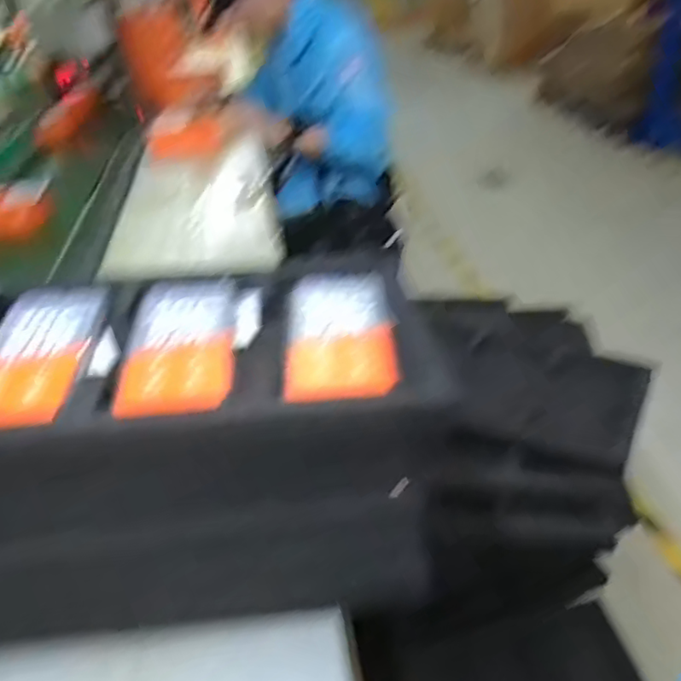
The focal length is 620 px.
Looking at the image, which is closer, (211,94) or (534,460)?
(534,460)

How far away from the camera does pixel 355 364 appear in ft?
1.487

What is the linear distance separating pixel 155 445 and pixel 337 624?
0.216 metres

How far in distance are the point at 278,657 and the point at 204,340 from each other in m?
0.258

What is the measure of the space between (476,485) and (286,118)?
3.976ft

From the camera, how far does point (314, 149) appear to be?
1.693 m

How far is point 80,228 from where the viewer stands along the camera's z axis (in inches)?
50.97

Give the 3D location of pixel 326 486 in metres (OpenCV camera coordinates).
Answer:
(-0.010, 0.108, 0.462)

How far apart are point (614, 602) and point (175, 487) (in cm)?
102.8

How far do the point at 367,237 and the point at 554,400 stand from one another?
107.3 centimetres

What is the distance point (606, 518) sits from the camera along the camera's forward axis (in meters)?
0.732

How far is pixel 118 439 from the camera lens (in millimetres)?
420

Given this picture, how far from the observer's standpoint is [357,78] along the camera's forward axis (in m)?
1.599

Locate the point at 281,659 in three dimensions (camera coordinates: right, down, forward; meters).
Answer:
(-0.047, 0.252, 0.493)

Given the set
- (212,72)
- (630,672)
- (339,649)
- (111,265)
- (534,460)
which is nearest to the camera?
(339,649)

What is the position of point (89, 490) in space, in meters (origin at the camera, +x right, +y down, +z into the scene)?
(-0.178, 0.106, 0.443)

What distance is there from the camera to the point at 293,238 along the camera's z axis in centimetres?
173.8

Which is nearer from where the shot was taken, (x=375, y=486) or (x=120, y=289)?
(x=375, y=486)

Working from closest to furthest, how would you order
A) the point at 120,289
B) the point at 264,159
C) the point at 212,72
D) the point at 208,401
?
1. the point at 208,401
2. the point at 120,289
3. the point at 264,159
4. the point at 212,72

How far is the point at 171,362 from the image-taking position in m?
0.465

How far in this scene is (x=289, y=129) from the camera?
1673 mm

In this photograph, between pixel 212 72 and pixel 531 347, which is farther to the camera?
pixel 212 72

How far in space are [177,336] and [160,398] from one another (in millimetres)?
85
